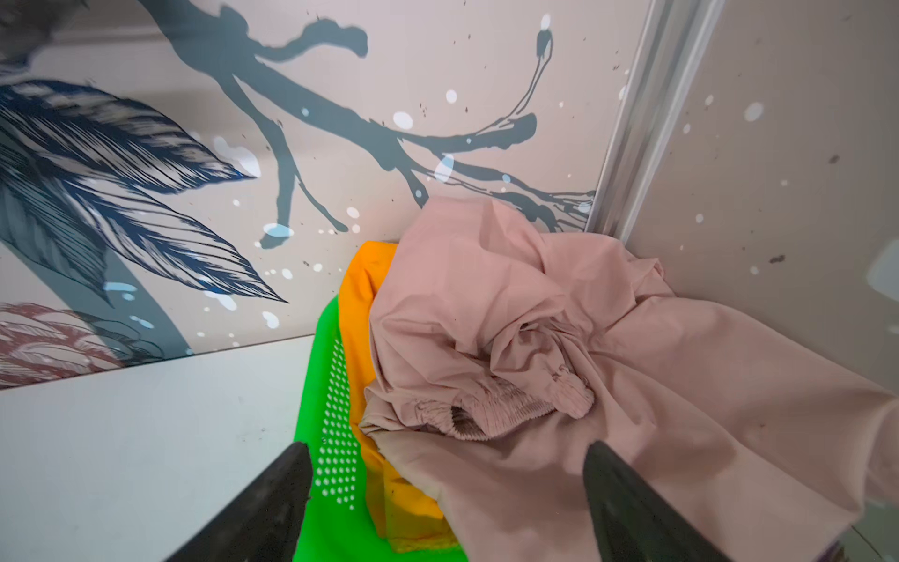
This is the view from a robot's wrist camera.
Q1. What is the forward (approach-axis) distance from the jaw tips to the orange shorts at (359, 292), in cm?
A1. 23.0

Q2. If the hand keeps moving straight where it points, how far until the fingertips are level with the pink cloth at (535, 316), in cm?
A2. 19.5

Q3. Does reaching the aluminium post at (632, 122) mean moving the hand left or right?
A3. right

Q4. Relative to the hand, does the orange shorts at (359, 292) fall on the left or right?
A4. left

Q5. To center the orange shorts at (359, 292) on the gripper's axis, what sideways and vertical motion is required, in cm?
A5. 9.0 left; 7.6 down

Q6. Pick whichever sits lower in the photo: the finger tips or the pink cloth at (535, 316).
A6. the finger tips

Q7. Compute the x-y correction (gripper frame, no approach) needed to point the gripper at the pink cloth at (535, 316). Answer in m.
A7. 0.088 right; 0.084 down

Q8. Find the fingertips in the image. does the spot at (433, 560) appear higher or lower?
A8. lower

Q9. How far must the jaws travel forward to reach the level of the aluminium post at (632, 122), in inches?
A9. 11.7

